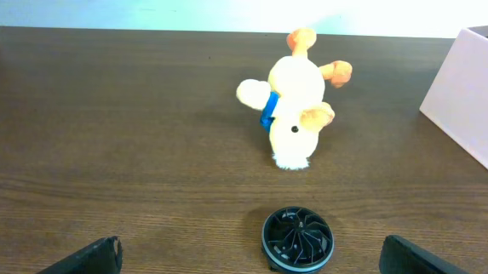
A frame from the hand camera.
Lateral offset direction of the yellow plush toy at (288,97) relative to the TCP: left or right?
Right, as far as I can tell.
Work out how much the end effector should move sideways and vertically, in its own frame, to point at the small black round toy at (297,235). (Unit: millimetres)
The gripper should go 33 millimetres to the right and 67 millimetres down.
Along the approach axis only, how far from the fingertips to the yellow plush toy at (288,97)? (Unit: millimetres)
Around 201 millimetres to go.
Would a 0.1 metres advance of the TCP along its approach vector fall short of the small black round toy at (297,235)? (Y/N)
N
